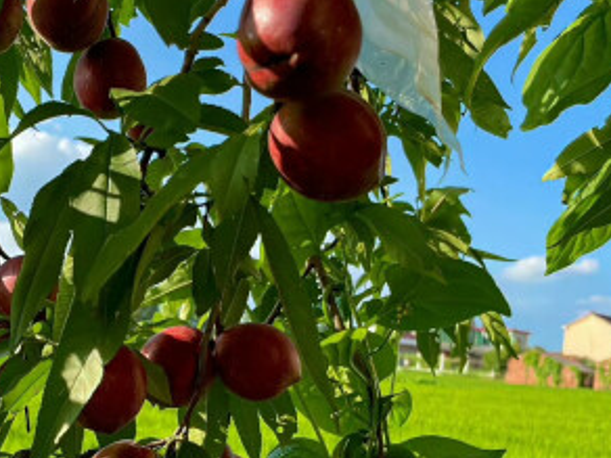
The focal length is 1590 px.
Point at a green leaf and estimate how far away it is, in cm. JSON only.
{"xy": [293, 302], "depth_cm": 77.4}
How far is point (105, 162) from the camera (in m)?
0.81
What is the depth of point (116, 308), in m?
0.78
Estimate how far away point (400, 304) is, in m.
1.14
